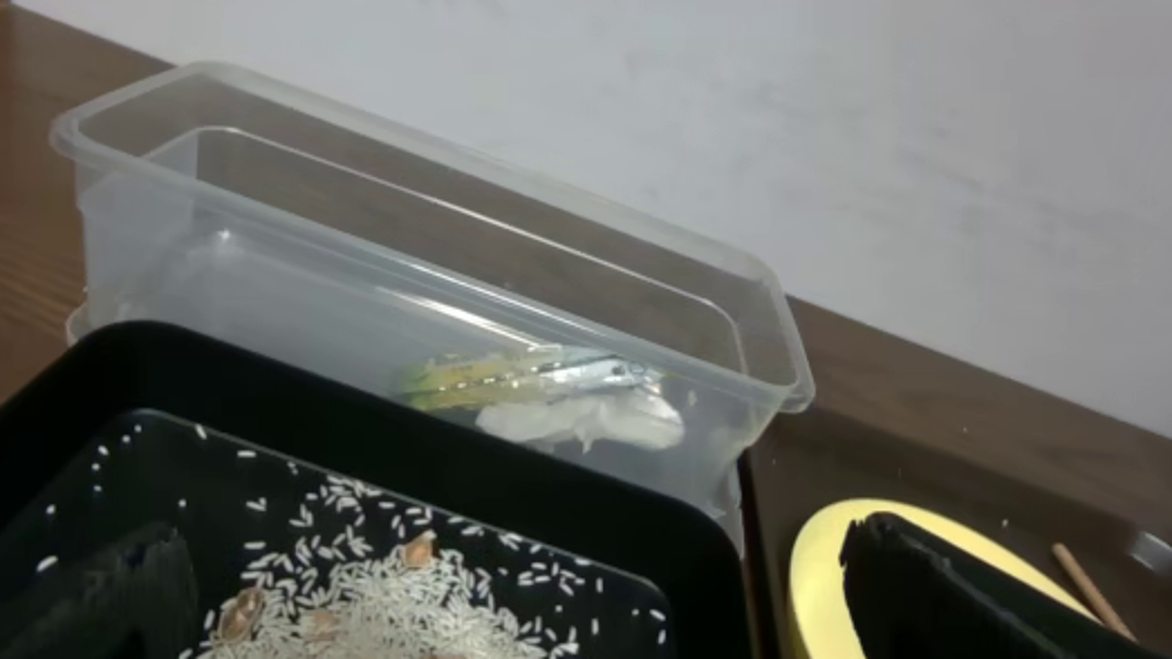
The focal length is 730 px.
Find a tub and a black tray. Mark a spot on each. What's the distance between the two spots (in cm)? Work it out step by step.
Tub: pixel (240, 209), depth ≈ 26.8 cm
Black tray: pixel (16, 500), depth ≈ 24.3 cm
Offset in the image plane ≈ 12.2 cm
Depth offset = 26.8 - 24.3 = 2.5 cm
Distance = √(offset in the image plane² + depth offset²) = √(12.2² + 2.5²) = 12.5 cm
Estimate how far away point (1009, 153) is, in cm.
53.2
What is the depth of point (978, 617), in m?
0.069
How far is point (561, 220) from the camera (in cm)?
39.0
